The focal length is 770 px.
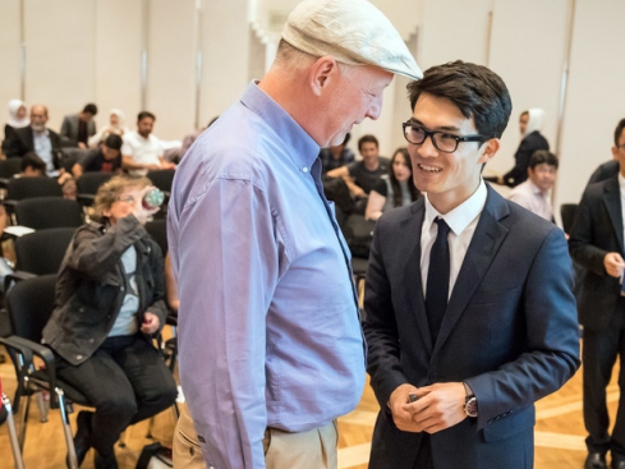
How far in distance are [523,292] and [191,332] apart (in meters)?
0.86

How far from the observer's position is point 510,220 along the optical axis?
75.2 inches

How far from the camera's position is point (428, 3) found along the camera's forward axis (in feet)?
33.7

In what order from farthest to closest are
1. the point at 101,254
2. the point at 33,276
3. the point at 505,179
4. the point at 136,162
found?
the point at 136,162 > the point at 505,179 > the point at 33,276 > the point at 101,254

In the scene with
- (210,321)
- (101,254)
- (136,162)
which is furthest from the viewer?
(136,162)

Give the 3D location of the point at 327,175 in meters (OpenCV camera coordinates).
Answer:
(0.16, -0.57, 7.63)

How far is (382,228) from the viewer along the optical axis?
6.91ft

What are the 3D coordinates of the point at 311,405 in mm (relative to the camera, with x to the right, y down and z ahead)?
(-1, 347, 1560)

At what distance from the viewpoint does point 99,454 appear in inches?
152

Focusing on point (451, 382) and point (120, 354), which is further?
point (120, 354)

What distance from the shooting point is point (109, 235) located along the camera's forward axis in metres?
3.71

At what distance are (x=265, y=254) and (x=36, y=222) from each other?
17.0 feet

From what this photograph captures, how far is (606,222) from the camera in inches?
141

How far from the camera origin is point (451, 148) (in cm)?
184

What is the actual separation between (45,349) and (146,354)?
1.72ft

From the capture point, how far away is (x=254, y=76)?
13157 millimetres

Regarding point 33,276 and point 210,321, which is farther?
point 33,276

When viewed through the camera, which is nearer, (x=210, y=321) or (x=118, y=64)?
(x=210, y=321)

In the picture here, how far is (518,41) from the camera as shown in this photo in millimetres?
10036

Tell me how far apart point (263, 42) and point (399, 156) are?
7366 mm

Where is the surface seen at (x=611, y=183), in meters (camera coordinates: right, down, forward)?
(1.46, -0.25, 3.63)

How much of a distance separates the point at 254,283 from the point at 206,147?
0.28 metres

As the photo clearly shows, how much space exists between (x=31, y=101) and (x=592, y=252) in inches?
514
